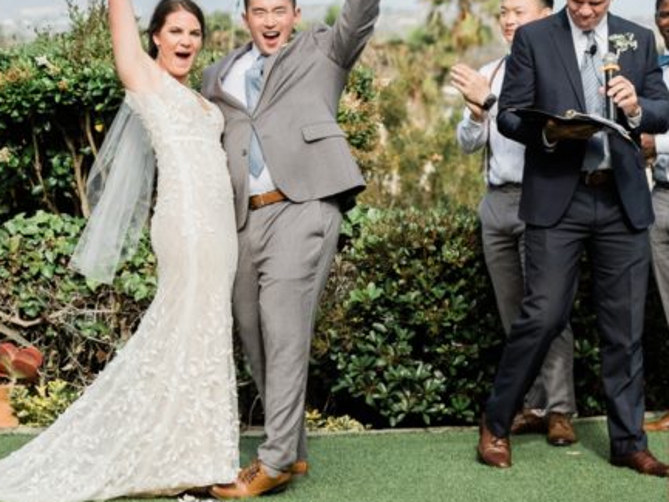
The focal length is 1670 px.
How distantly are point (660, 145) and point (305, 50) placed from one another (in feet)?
5.93

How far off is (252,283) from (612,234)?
1553mm

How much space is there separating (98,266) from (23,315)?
4.57 feet

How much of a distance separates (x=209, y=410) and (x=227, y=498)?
351 mm

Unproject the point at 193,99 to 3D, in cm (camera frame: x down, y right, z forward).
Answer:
(-61, -56, 667)

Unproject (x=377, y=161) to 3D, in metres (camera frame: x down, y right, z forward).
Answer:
(-1.00, 0.48, 18.66)

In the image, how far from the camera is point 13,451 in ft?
24.1

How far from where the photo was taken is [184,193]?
21.5 ft

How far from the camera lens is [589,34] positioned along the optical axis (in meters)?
7.18

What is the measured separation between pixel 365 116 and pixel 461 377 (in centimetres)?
182

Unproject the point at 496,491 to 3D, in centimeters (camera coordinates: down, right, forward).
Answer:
(97, 65, 687)

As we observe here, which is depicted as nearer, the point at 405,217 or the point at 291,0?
the point at 291,0

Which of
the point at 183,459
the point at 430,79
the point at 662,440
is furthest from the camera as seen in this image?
the point at 430,79

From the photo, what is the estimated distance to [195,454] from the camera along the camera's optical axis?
658 centimetres

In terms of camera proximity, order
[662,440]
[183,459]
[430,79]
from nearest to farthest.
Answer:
[183,459] → [662,440] → [430,79]

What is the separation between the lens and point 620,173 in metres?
7.10

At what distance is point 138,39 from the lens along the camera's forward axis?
21.2ft

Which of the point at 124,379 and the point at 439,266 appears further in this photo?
the point at 439,266

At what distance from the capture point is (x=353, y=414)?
8615 millimetres

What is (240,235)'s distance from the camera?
269 inches

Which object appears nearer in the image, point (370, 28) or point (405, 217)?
point (370, 28)

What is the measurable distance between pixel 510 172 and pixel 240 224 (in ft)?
5.01

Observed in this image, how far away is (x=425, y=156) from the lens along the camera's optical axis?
70.8 feet
